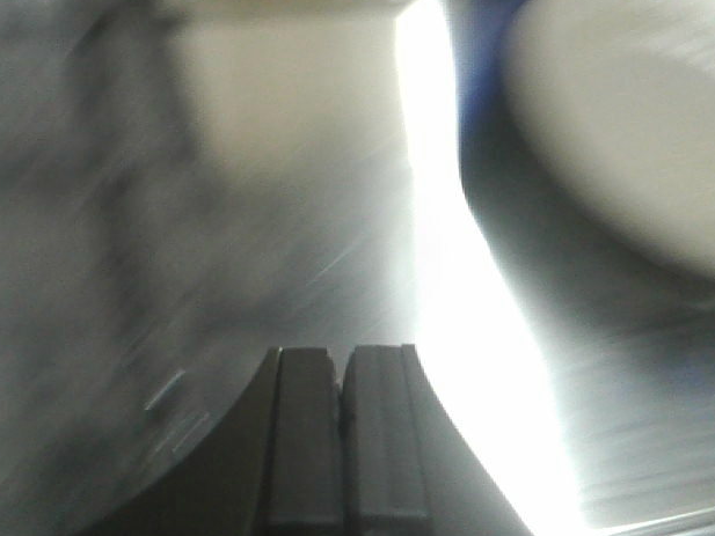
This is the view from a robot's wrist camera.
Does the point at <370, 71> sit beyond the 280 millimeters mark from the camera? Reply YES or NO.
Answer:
YES
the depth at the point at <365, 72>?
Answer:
The depth is 36.0 centimeters.
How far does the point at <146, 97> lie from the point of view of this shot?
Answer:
32.9 centimeters or so.
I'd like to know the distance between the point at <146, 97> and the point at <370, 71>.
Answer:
They're about 13.8 centimeters apart.
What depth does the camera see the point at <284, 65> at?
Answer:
About 35.3 centimeters.
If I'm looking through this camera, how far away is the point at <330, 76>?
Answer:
Its depth is about 35.5 centimeters.
